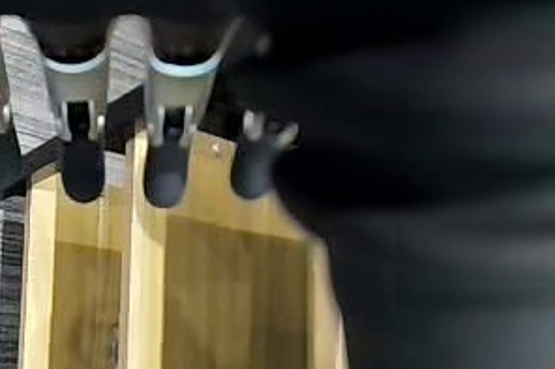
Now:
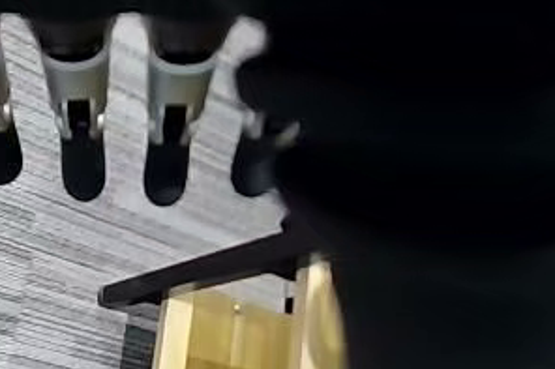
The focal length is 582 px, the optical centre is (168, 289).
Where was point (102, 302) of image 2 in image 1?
out of view
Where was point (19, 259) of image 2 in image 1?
out of view
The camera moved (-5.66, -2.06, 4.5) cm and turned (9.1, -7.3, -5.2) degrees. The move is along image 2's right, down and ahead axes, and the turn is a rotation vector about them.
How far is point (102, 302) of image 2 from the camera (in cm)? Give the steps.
In image 1: out of view, so can't triangulate
Estimated depth ≈ 66.7 cm
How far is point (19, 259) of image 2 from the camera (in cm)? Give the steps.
In image 1: out of view, so can't triangulate
Estimated depth ≈ 62.6 cm
